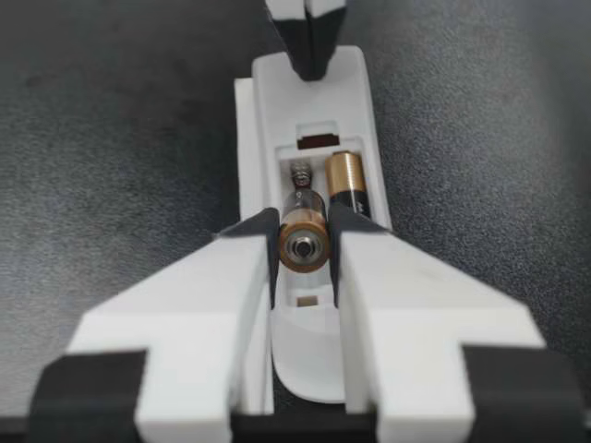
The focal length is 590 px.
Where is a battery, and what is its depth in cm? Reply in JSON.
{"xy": [343, 166], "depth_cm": 21.4}
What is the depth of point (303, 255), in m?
0.13
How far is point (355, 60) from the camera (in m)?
0.23
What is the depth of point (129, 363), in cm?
6.1
